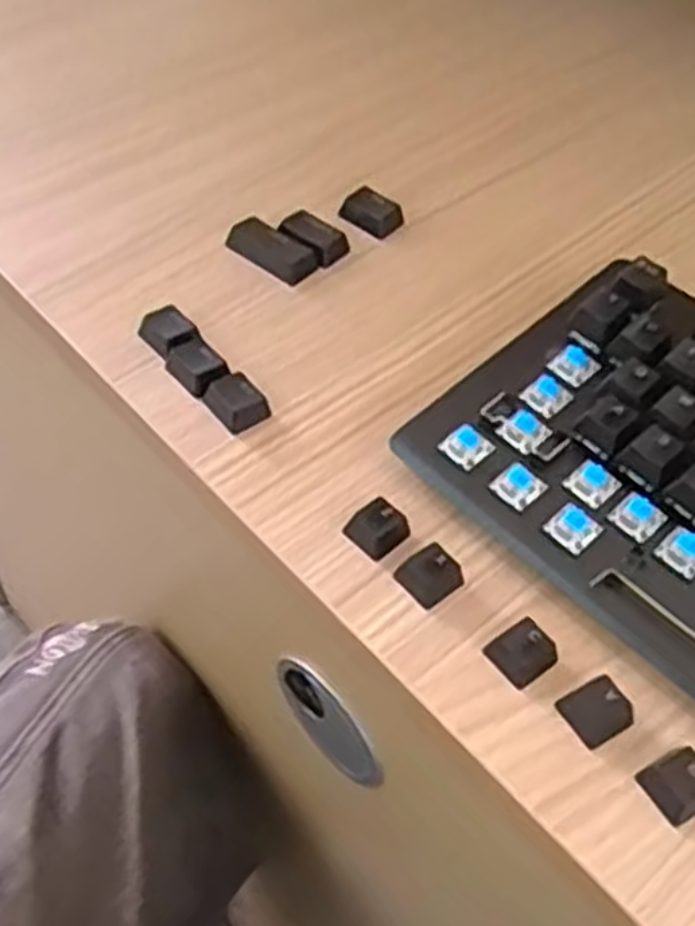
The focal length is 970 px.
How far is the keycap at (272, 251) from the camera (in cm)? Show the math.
Edges: (231, 227), (313, 273)
True size ≈ 4.1 cm
Apparent size = √((313 - 231)² + (273 - 227)²) = 94 px
Depth = focal length × true size / apparent size = 970 × 4.1 / 94 = 42.3 cm
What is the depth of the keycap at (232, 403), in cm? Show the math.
Edges: (215, 379), (257, 424)
True size ≈ 2.3 cm
Apparent size = √((257 - 215)² + (424 - 379)²) = 62 px
Depth = focal length × true size / apparent size = 970 × 2.3 / 62 = 36.0 cm
